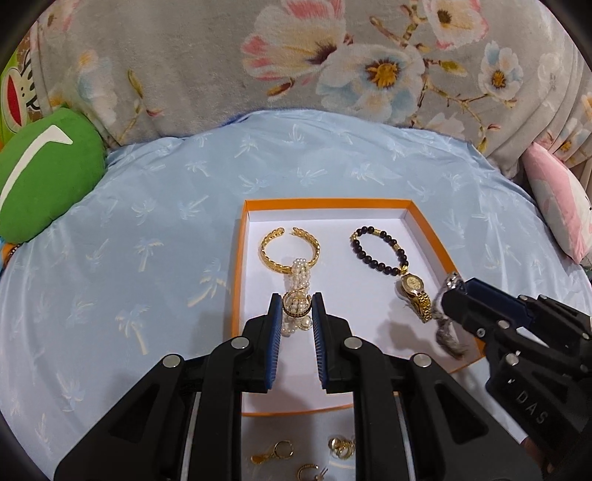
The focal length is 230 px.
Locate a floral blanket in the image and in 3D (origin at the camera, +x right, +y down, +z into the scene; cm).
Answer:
(296,55), at (0.0, -32.1, 29.9)

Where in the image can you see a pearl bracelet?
(298, 277)

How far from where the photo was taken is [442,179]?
0.332 m

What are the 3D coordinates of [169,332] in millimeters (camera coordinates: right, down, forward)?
(-109, 79, 162)

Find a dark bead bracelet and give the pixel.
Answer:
(377, 249)

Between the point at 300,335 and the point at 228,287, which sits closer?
the point at 300,335

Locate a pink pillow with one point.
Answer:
(558, 207)

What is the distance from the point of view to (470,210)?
29.3cm

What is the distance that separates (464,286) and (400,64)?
409mm

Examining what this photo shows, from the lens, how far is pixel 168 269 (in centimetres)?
20.8

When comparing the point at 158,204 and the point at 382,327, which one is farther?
the point at 158,204

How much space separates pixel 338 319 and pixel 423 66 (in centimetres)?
48.2

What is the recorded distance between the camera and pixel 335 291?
0.669 feet

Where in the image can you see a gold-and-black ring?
[296,307]

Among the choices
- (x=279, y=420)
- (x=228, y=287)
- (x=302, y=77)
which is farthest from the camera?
(x=302, y=77)

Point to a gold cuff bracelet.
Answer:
(288, 246)

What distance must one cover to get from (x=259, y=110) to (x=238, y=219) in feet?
0.878

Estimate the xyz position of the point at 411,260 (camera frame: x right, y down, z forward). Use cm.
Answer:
(13.0, 2.3, 23.2)

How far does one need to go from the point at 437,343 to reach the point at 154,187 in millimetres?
406

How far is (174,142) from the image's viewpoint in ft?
1.227

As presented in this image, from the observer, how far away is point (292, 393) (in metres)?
0.139

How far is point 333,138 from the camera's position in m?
0.355

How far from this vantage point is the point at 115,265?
204 millimetres
